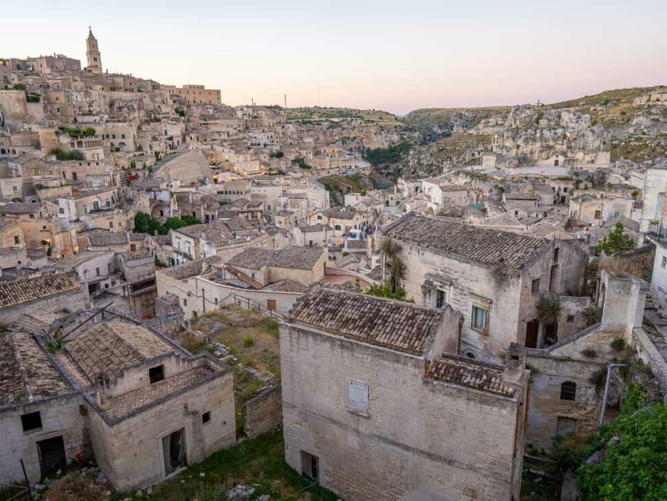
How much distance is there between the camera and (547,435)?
15.5 m

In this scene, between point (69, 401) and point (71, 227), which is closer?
point (69, 401)

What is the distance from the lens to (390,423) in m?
12.0

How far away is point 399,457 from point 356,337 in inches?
122

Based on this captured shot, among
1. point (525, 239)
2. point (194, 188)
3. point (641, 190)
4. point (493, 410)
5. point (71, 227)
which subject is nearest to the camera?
point (493, 410)

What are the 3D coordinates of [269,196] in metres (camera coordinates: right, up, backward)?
(-8.14, 6.85, -62.81)

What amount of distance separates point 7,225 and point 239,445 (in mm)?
31067

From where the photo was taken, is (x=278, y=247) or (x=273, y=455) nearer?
(x=273, y=455)

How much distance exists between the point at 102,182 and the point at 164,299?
112 ft

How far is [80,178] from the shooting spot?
5634 cm

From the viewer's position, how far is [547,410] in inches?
601

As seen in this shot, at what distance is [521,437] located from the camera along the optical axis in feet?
37.9

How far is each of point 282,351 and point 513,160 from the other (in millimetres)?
69863

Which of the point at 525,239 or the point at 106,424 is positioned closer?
the point at 106,424

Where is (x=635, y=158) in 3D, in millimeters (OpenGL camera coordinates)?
(44745, 13561, -72720)

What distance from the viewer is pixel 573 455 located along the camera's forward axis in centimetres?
1408

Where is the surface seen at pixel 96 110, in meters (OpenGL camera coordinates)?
(-38.31, 22.64, -80.28)

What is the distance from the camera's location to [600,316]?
50.9ft

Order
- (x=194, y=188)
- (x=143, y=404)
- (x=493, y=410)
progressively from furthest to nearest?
(x=194, y=188)
(x=143, y=404)
(x=493, y=410)

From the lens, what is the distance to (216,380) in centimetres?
1376

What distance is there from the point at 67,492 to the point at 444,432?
9.18 meters

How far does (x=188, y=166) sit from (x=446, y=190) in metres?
37.3

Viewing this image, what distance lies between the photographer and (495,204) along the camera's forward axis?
47681 millimetres
